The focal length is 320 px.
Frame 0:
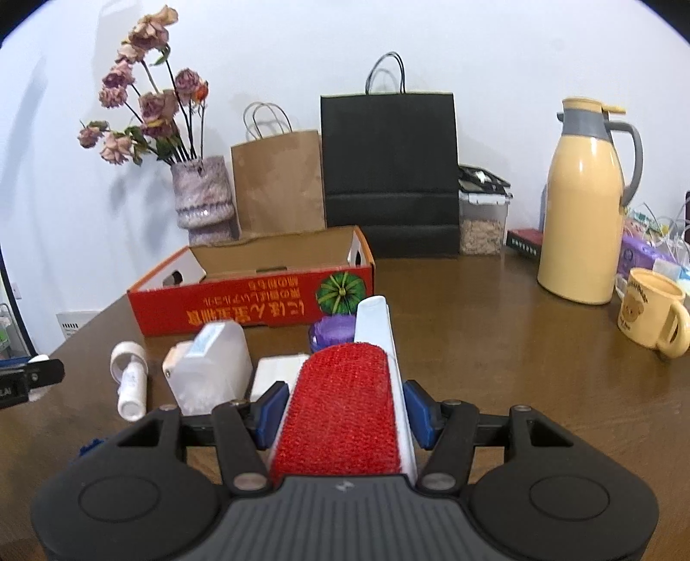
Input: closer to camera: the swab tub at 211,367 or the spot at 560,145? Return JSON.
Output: {"result": "swab tub at 211,367"}
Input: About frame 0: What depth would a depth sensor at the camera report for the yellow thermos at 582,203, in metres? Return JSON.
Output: {"result_m": 0.34}
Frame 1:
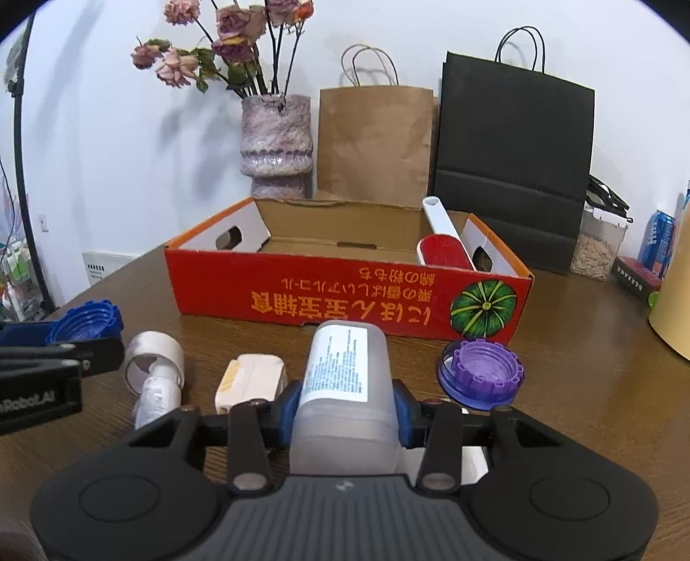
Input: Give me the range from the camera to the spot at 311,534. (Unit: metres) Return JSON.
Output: {"result_m": 0.04}
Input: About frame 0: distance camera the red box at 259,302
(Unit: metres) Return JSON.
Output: {"result_m": 0.37}
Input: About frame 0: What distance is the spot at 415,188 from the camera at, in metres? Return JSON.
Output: {"result_m": 0.55}
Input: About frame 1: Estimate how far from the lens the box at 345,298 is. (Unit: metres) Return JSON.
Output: {"result_m": 0.26}
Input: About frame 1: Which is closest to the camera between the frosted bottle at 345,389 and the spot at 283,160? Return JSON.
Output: {"result": "frosted bottle at 345,389"}
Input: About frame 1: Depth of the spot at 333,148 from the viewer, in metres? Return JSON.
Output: {"result_m": 0.52}
